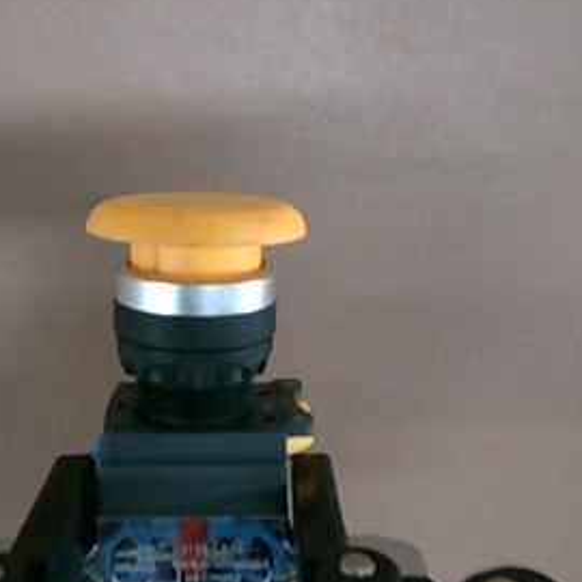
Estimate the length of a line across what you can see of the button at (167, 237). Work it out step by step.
Actual span ≈ 3.9 cm
Edges: (95, 237), (302, 237)
Span in the image = 302 - 95 = 207 px
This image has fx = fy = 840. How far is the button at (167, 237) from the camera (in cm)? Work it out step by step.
Distance from the camera = focal length · actual span / span in the image = 840 · 3.9 / 207 = 15.8 cm
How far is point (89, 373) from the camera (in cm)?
24.0
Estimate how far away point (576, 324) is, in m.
0.252
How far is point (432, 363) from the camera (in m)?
0.249
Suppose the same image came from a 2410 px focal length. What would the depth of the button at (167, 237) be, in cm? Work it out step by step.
Distance from the camera = focal length · actual span / span in the image = 2410 · 3.9 / 207 = 45.4 cm
